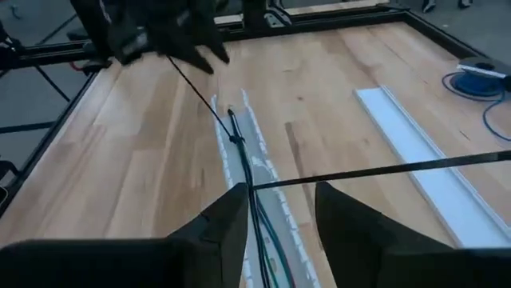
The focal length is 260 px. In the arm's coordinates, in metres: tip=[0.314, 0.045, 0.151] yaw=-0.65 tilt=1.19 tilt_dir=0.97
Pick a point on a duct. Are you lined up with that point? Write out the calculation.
Duct: at (275, 212)
Going straight down, the gripper lands: below the image
Offset right in the image ~ -0.007 m
Offset up in the image ~ 0.094 m
Image right, in the arm's axes = (cos(yaw), sin(yaw)) = (cos(-0.65), sin(-0.65)) = (0.796, -0.605)
Image up, in the arm's axes = (-sin(yaw), cos(yaw)) = (0.605, 0.796)
Move = offset right * image right + offset up * image up = -0.007 * (0.796, -0.605) + 0.094 * (0.605, 0.796) = (0.051, 0.079) m
Target = tip + move = (0.314, 0.045) + (0.051, 0.079) = (0.365, 0.124) m
Length of the move = sqrt(0.051**2 + 0.079**2) = 0.094 m
Lined up (within 0.02 m)? 0.094 >= 0.02, so no
